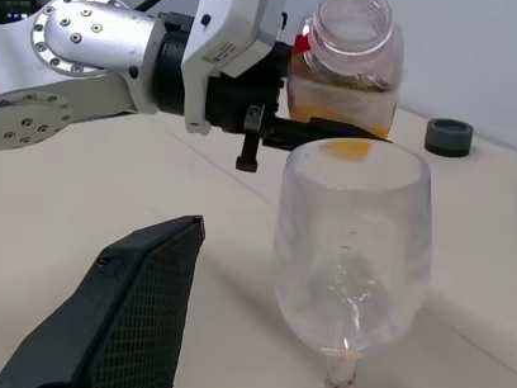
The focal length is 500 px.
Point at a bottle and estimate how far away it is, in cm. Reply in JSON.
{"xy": [345, 76], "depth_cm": 25.1}
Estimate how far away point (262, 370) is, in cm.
31.7
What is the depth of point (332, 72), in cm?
25.1
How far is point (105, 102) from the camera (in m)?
0.280
